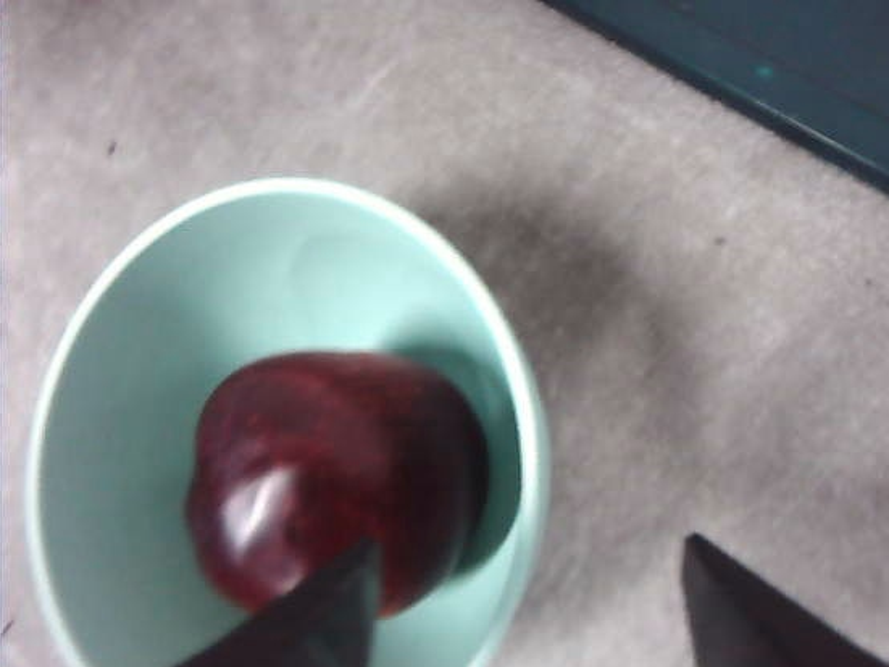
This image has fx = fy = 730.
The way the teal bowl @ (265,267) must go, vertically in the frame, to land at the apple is down.
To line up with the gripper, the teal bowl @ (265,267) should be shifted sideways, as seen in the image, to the right.
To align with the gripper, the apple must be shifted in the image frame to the right.
